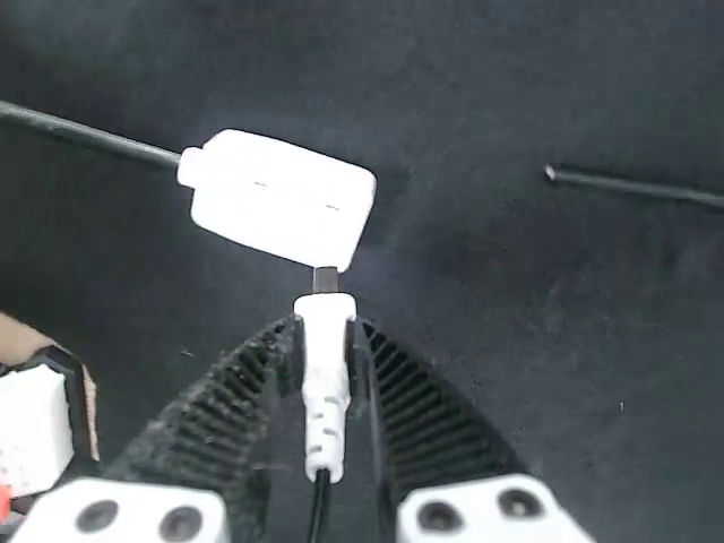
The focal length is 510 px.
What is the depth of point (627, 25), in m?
0.14
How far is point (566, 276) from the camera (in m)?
0.18
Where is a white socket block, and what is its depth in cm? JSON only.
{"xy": [36, 434], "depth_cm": 20.3}
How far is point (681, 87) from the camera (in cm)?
14.7
